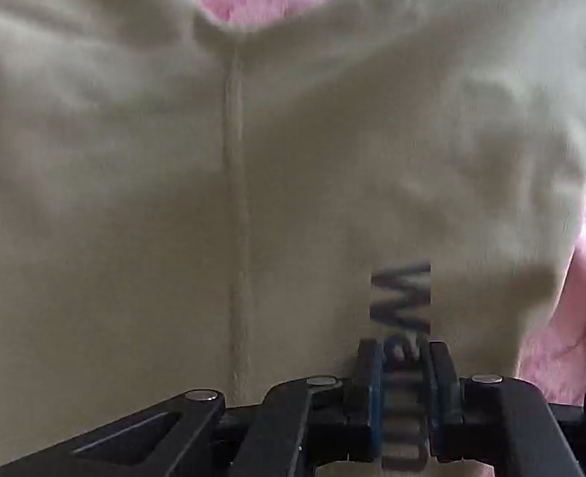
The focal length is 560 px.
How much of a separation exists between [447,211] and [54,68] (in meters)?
0.180

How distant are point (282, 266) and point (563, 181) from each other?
10.7 centimetres

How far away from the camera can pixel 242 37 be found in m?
0.221

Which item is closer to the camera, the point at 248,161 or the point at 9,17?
the point at 248,161

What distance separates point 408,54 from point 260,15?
0.075 metres

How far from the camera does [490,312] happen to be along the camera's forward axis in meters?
0.165

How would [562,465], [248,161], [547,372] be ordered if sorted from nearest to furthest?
[562,465], [547,372], [248,161]

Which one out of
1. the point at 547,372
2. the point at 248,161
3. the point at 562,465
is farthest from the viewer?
the point at 248,161

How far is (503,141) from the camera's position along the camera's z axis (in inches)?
7.68

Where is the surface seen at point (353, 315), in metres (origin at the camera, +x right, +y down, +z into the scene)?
(0.018, 0.023, 0.167)

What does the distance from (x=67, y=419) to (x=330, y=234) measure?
0.338ft

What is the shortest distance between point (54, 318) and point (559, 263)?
0.170 m

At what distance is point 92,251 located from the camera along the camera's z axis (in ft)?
0.592

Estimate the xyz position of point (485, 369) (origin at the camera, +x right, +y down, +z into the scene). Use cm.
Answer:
(5.7, 4.0, 15.8)

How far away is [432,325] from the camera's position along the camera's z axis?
164 mm

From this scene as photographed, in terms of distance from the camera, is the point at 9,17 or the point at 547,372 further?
the point at 9,17

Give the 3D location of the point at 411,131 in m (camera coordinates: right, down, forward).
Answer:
(0.043, -0.039, 0.197)

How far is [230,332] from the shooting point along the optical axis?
16.6 centimetres

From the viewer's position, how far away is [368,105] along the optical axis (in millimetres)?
202

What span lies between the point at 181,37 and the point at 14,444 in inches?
6.73

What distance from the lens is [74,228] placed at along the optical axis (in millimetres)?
185

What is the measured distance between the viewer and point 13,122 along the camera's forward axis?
211 millimetres

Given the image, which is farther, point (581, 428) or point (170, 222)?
point (170, 222)
